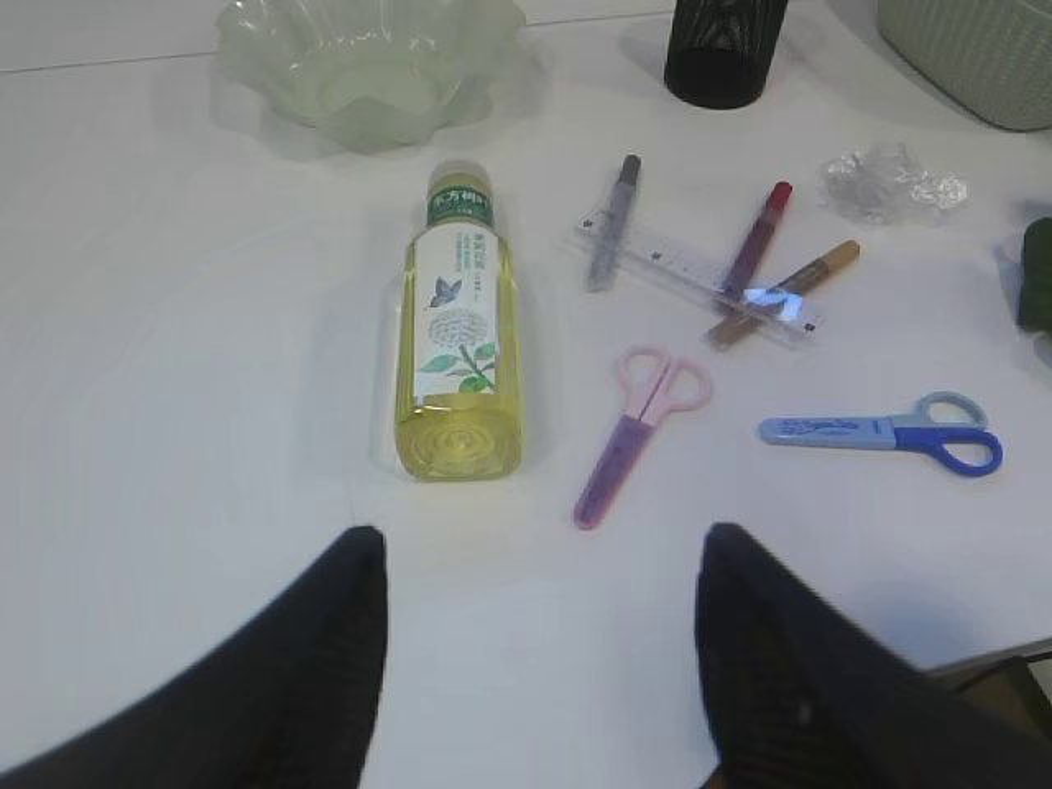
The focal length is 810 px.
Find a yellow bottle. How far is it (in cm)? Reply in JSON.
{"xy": [457, 431], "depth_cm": 37.1}
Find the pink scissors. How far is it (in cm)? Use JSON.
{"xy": [651, 401], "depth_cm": 44.1}
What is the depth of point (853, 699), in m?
0.075
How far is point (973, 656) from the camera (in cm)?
36.0
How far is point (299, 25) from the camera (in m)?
0.621
